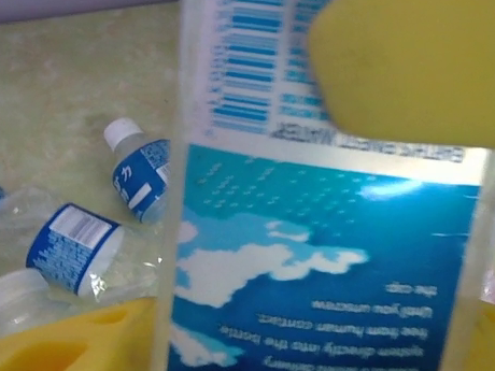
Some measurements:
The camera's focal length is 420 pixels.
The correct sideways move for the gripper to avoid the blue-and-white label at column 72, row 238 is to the right.
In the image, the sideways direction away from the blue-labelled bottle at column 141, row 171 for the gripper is right.
